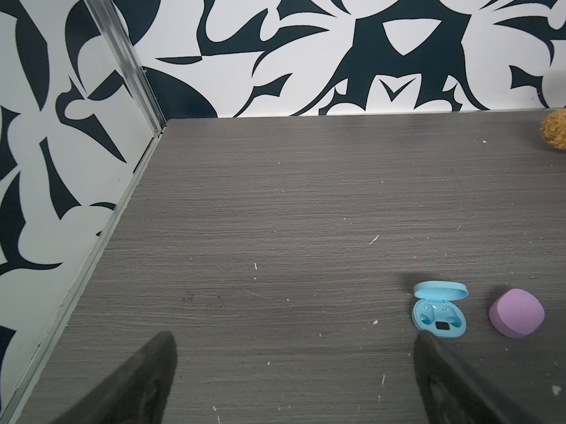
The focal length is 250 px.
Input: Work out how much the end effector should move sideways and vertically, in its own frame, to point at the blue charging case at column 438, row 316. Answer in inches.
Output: Move the gripper 7.1in right and 6.2in down.
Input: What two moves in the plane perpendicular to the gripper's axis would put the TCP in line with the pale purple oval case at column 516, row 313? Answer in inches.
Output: Move 10.6in right and 5.9in down.
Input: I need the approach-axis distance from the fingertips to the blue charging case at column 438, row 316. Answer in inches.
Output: 5.8in.
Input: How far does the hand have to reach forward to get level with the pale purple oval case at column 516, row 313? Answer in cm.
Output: 14.5cm forward.
